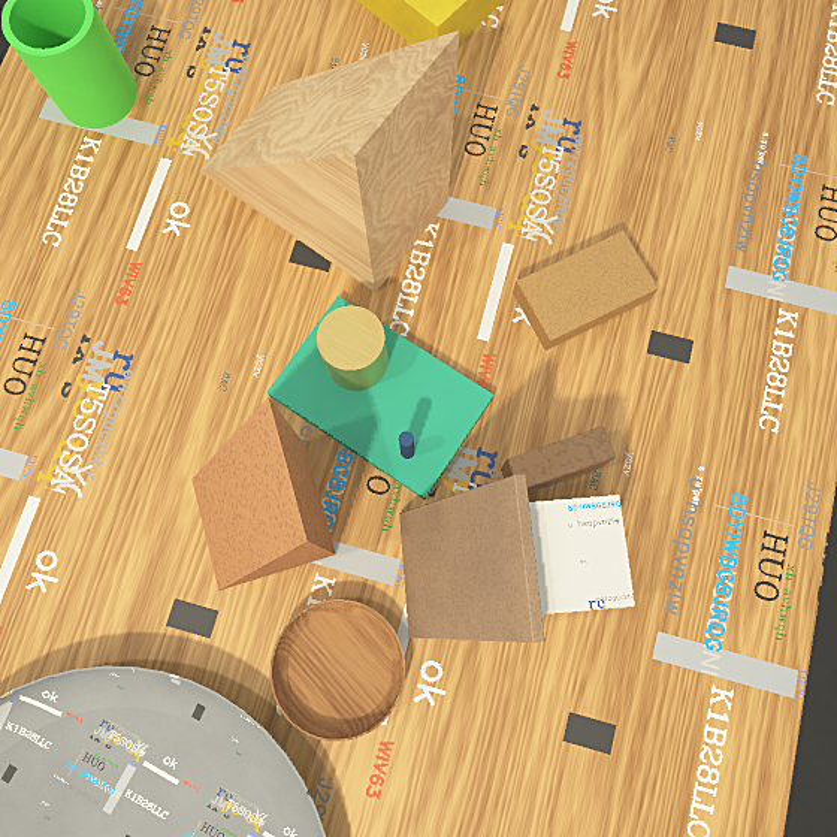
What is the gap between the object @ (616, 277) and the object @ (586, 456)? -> 5.6 centimeters
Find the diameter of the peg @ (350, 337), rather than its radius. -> 3.5 centimeters
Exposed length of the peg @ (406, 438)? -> 3.6 centimeters
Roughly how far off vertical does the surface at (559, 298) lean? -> 90 deg
